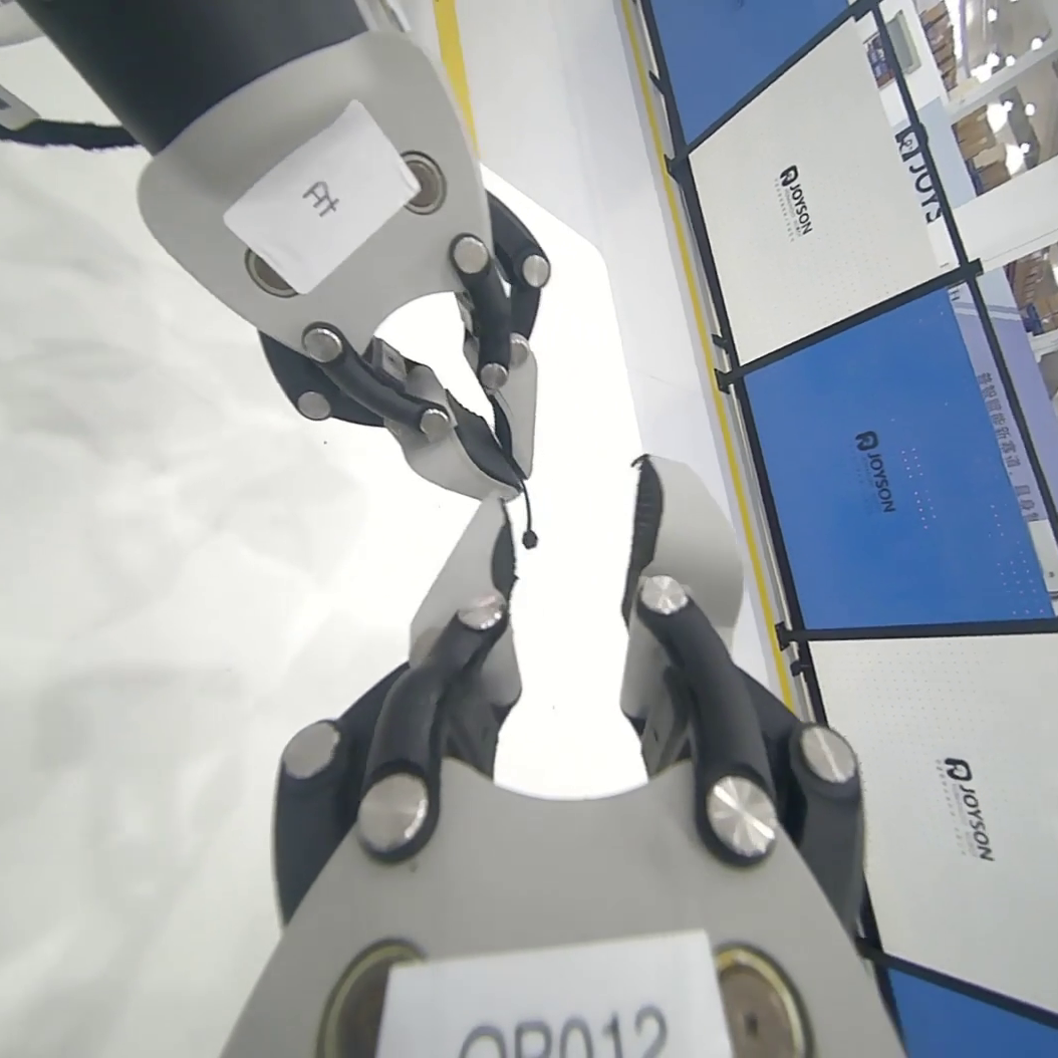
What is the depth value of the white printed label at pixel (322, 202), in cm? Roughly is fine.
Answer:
10 centimeters
